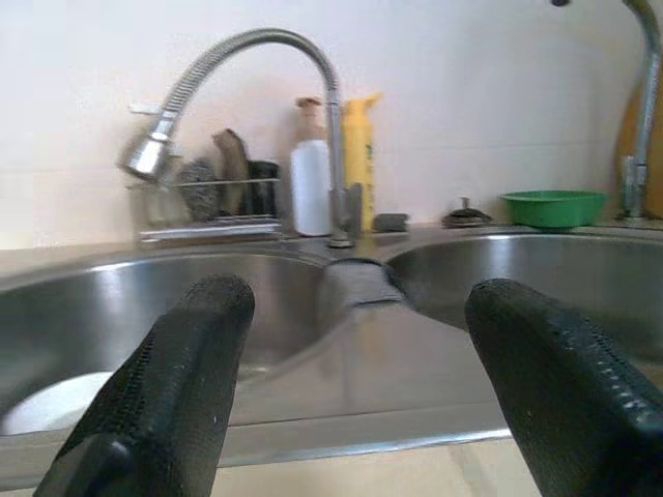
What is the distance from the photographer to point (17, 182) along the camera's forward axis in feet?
1.939

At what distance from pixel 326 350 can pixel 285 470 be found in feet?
0.373

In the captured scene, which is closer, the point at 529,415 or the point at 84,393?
the point at 529,415

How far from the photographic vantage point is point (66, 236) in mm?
612

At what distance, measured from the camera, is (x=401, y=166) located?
648 mm

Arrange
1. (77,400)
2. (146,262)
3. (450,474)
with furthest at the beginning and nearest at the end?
(146,262) > (77,400) > (450,474)

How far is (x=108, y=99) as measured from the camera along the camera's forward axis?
582 millimetres

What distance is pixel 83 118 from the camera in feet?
1.915

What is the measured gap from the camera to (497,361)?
89mm

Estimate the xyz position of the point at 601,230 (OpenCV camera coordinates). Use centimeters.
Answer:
(36.6, -2.5, 56.8)

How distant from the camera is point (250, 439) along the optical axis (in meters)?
0.169

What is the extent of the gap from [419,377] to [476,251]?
39.9 centimetres

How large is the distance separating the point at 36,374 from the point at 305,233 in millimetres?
350

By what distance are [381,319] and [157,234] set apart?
377 millimetres

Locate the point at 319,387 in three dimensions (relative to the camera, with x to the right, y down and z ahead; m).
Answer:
(-0.007, 0.072, 0.216)

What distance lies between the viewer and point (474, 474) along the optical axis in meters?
0.143

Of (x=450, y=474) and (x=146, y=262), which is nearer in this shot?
(x=450, y=474)

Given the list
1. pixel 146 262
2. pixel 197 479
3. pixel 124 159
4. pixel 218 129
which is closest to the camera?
pixel 197 479

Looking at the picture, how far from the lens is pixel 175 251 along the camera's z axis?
1.811 feet

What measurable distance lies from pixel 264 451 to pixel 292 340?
358 mm

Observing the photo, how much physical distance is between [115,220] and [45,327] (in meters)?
0.209

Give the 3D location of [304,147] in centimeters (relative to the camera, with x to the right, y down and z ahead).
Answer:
(-4.1, -13.8, 57.3)
